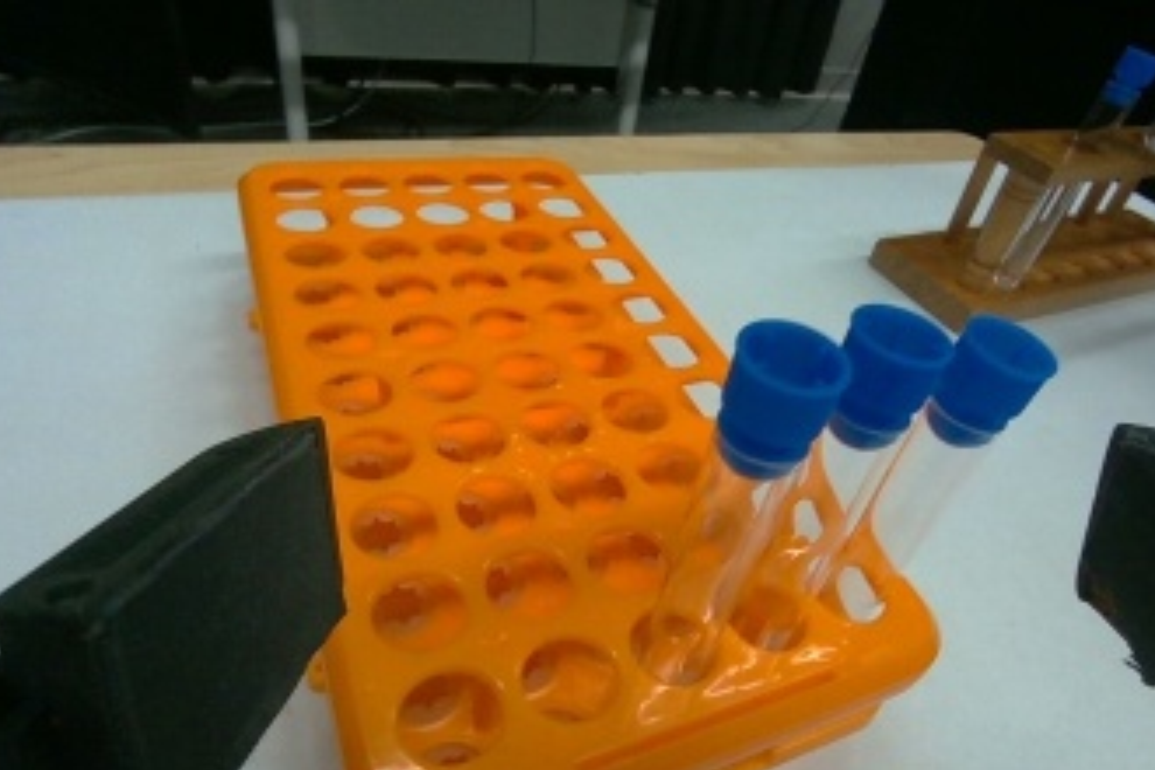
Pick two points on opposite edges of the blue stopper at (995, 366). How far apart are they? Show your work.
Actual size ≈ 1.9 cm
Endpoints: (953, 414), (1027, 330)
Apparent size = √((1027 - 953)² + (414 - 330)²) = 112 px
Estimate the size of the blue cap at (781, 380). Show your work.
Actual size ≈ 2.3 cm
Endpoints: (737, 471), (807, 330)
Apparent size = √((807 - 737)² + (471 - 330)²) = 157 px
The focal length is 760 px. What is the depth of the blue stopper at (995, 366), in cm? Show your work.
Distance = focal length × actual size / apparent size = 760 × 1.9 / 112 = 12.9 cm
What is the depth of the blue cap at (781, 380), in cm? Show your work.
Distance = focal length × actual size / apparent size = 760 × 2.3 / 157 = 11.1 cm
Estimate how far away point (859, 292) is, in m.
0.380
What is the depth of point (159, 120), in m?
1.532
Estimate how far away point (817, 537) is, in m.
0.146
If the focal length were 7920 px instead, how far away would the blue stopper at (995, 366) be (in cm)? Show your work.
Distance = focal length × actual size / apparent size = 7920 × 1.9 / 112 = 134.4 cm
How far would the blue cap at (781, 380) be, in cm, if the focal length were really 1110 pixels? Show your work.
Distance = focal length × actual size / apparent size = 1110 × 2.3 / 157 = 16.3 cm
